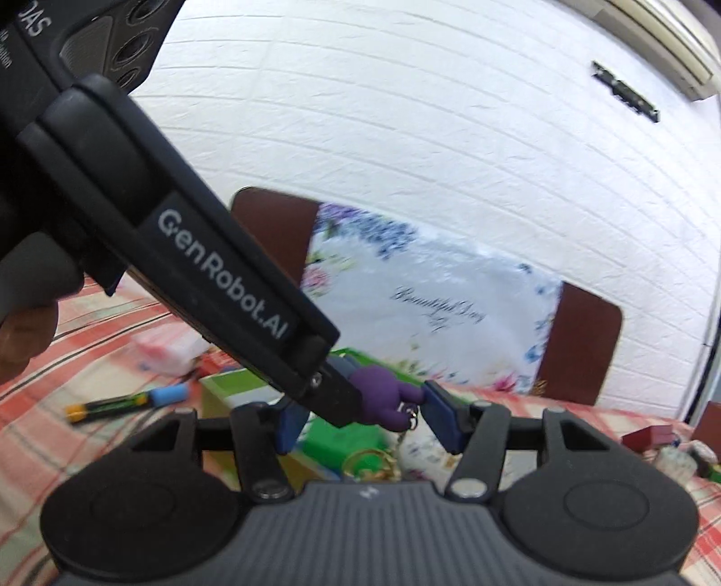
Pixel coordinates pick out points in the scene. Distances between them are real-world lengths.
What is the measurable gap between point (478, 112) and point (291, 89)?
358mm

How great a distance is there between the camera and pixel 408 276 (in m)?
0.564

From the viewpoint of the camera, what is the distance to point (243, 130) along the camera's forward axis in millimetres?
530

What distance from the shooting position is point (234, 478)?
0.215 m

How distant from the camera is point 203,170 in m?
0.541

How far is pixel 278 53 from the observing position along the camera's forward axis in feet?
1.637

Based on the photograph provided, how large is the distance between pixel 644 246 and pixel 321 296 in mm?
750

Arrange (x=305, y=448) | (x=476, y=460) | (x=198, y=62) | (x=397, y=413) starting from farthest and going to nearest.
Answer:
(x=198, y=62) → (x=305, y=448) → (x=397, y=413) → (x=476, y=460)

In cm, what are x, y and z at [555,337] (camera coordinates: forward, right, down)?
(59.4, 36.9, 5.3)

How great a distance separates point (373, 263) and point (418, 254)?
0.256ft

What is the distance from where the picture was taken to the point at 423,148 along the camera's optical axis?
1.798 ft

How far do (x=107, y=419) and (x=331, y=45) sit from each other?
2.279ft

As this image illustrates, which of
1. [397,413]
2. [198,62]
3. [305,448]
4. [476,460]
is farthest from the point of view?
[198,62]

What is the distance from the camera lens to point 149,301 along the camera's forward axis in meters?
0.534

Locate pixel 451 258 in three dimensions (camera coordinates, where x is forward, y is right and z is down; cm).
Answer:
(56.2, 14.2, -9.2)

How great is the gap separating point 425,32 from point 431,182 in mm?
341

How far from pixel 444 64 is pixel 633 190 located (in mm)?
515

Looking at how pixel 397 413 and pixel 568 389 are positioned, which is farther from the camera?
pixel 568 389

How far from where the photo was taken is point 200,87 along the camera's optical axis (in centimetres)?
50.5

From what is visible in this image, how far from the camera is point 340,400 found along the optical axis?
11.4cm

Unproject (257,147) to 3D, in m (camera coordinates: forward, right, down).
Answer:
(0.539, -0.204, -0.300)

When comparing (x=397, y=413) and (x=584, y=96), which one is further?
(x=584, y=96)
